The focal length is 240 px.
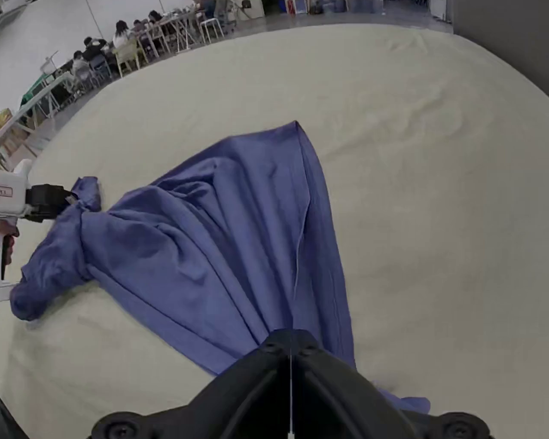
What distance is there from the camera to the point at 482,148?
258 millimetres

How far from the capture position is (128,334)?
0.201 metres

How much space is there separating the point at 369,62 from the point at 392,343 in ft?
1.978

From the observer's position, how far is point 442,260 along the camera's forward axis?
0.186 m

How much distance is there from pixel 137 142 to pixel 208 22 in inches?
195.41

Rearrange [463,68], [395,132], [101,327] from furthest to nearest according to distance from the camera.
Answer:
[463,68], [395,132], [101,327]

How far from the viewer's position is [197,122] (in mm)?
428

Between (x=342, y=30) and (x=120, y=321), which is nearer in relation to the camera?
(x=120, y=321)

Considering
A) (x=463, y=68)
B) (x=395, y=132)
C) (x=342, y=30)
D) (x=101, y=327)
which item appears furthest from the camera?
(x=342, y=30)

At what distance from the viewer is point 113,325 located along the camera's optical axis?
209 mm

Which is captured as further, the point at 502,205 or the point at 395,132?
the point at 395,132

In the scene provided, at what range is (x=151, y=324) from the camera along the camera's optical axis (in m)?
0.201

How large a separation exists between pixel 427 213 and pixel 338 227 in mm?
97

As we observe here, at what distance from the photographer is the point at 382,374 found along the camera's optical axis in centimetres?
14.6

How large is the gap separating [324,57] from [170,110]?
1.336 ft

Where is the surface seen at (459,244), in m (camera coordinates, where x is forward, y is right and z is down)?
(0.190, 0.179, 0.022)

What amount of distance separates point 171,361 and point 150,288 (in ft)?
0.246

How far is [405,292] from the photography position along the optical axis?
0.179 m

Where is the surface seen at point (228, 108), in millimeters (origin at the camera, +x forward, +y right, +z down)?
(434, -90, -211)

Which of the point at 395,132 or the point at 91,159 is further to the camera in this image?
the point at 91,159

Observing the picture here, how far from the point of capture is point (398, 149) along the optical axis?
0.282m

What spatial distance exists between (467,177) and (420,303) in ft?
0.590

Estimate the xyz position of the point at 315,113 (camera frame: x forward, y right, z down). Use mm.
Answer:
(364, 63, -170)
